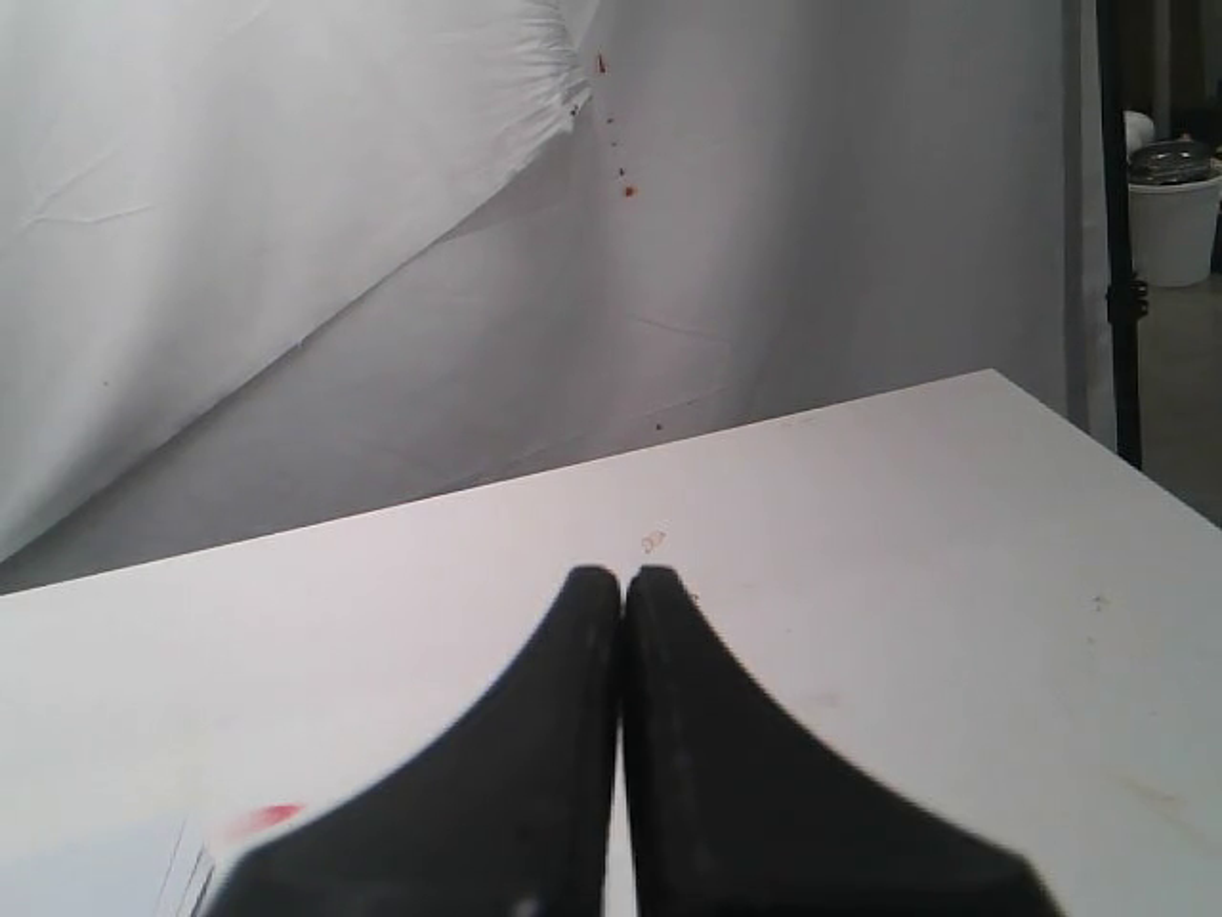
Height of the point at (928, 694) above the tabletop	0 millimetres
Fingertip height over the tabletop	218 millimetres
